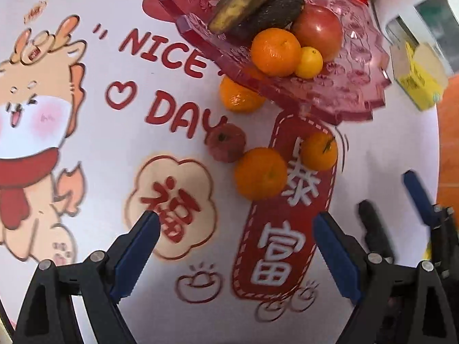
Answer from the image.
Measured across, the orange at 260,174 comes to four centimetres.
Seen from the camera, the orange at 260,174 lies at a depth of sixteen centimetres.
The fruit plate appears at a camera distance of nineteen centimetres.
